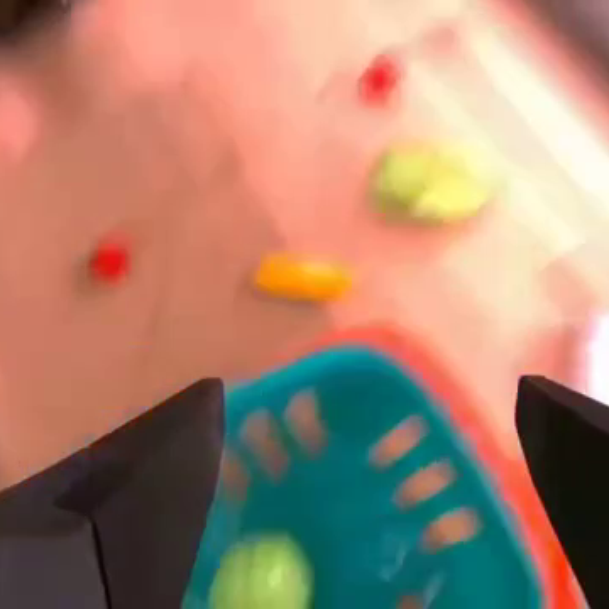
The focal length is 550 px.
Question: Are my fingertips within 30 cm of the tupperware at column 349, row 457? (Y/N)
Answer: Y

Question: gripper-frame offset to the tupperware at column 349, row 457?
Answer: 0.3 cm to the right; 14.6 cm down; 18.1 cm forward

